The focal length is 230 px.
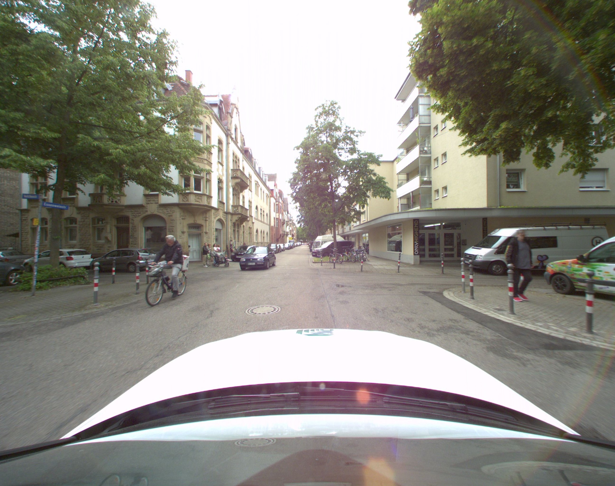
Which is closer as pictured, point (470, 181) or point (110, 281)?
point (110, 281)

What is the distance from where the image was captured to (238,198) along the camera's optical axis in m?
26.3

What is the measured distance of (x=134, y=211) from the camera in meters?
18.0

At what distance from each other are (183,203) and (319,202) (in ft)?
40.9

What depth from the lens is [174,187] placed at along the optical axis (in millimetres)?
10077

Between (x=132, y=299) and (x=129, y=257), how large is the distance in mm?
10008

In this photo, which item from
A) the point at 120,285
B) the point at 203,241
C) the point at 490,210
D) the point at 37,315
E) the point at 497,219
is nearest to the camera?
the point at 37,315

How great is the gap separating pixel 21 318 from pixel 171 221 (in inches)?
548

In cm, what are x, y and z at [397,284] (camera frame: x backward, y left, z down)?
(-801, -298, 148)

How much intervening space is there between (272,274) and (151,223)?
13221 millimetres

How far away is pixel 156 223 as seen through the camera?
710 inches

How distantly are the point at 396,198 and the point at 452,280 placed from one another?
22.6 m

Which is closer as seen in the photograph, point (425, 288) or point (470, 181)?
point (425, 288)

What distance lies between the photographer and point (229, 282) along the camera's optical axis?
8760 millimetres

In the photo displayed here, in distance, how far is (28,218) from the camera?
765 inches

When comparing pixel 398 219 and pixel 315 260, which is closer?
pixel 398 219

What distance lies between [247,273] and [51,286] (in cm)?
686

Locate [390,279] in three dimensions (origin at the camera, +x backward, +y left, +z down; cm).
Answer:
(-920, -316, 149)

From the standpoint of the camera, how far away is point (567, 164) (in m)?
10.5

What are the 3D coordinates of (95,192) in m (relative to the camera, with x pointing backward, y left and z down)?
(-18.61, 17.45, -3.92)

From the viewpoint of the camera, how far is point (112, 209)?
1789 cm

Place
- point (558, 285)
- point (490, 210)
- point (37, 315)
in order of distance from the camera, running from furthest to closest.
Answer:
point (490, 210) → point (558, 285) → point (37, 315)

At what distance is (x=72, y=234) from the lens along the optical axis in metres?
19.5
